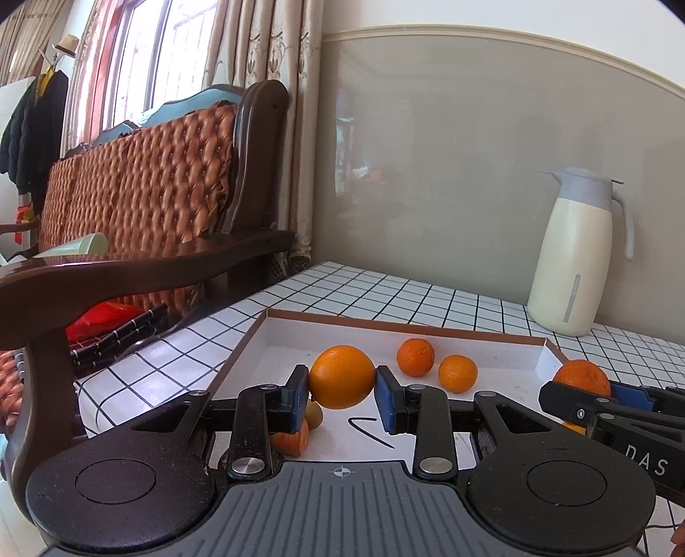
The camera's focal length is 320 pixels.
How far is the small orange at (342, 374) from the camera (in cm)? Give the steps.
Actual size ≈ 3.0 cm
Opposite edges: (342, 345), (342, 408)
Size in pixels = 408 - 345 = 63 px
Depth = focal length * actual size / size in pixels = 320 * 3.0 / 63 = 15.2 cm
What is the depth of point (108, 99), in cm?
118.8
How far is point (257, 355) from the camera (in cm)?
30.9
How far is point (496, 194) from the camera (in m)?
0.548
